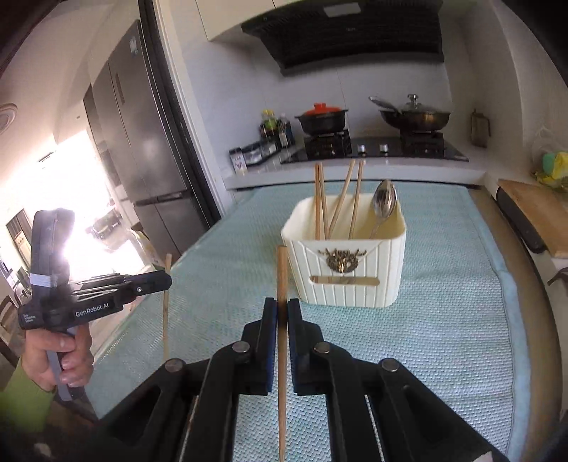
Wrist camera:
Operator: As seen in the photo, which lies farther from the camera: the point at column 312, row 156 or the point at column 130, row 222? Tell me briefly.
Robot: The point at column 130, row 222, by depth.
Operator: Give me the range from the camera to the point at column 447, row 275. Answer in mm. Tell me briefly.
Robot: That's 289 millimetres.
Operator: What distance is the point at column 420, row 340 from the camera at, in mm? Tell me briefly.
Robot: Roughly 227 millimetres.
